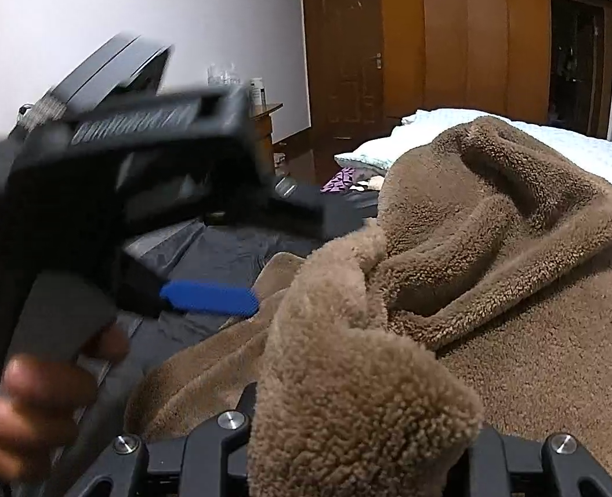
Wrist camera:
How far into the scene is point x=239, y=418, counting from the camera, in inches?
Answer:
~3.3 inches.
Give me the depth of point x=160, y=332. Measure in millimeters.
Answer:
~294 millimeters.
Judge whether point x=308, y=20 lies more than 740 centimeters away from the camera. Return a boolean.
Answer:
False
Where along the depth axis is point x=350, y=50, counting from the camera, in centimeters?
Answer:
~342.0 centimeters.
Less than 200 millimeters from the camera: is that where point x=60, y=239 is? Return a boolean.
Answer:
True
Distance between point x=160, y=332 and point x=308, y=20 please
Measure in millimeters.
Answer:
~4121 millimeters.
